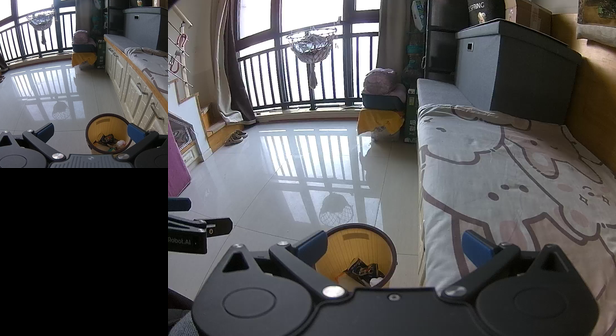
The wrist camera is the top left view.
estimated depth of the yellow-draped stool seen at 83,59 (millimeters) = 1452
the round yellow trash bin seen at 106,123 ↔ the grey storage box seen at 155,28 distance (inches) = 29.6
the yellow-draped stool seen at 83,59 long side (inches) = 13.2
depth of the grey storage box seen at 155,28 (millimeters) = 575
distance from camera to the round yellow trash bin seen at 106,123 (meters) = 0.668
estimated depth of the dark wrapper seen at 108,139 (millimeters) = 674
